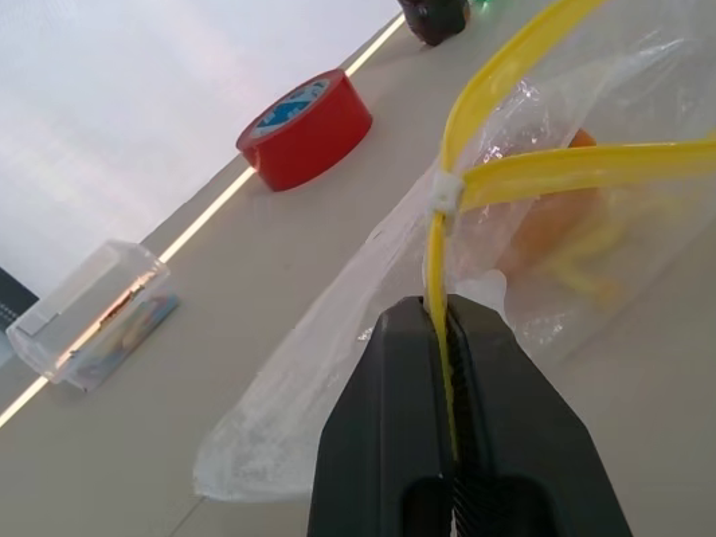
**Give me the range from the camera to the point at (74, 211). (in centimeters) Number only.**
72.7

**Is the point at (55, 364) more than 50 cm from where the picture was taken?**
No

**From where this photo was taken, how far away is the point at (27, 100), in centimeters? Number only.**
66.1

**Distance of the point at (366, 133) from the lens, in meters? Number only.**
0.458

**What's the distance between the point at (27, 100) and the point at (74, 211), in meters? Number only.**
0.147

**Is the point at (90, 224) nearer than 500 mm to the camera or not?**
No

